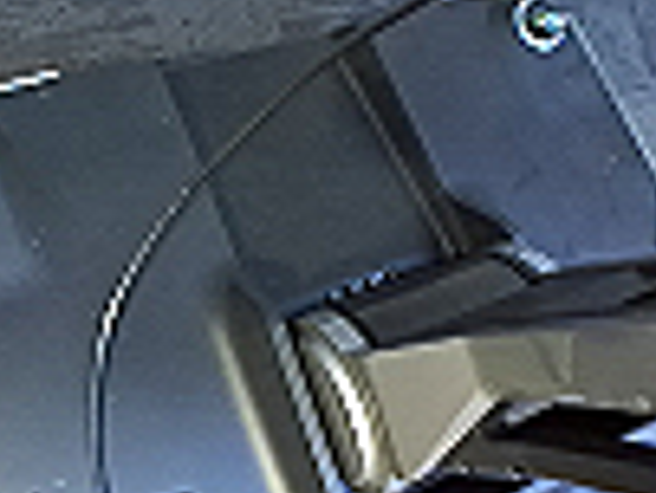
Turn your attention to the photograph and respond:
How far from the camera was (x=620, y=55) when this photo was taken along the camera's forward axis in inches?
40.88

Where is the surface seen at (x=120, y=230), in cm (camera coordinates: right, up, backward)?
(-14.5, 1.1, -39.4)

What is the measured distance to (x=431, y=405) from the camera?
28.9cm

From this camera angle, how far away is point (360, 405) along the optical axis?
327mm

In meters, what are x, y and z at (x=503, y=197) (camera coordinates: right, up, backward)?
(0.142, 0.039, -0.497)

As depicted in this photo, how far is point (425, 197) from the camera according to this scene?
0.50 metres

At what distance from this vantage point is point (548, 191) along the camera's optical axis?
0.52 metres

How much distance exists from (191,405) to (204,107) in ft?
0.82

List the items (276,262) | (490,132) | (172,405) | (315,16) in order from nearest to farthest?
(172,405)
(276,262)
(490,132)
(315,16)

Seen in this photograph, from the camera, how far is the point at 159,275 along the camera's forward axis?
0.39 m

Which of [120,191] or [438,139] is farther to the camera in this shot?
[438,139]

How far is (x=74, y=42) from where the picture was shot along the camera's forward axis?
0.69 metres

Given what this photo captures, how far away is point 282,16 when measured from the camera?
0.81m

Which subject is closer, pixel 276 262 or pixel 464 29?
pixel 276 262

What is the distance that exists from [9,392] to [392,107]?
369 millimetres

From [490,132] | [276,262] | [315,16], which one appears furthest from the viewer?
[315,16]

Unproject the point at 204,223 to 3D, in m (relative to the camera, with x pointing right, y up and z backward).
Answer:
(-0.089, 0.016, -0.412)

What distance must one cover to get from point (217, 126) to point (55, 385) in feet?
0.80

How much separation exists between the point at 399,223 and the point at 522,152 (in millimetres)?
126

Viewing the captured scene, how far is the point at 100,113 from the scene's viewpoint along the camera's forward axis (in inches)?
16.49

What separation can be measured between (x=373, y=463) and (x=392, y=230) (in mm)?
207

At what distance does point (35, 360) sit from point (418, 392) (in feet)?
0.78
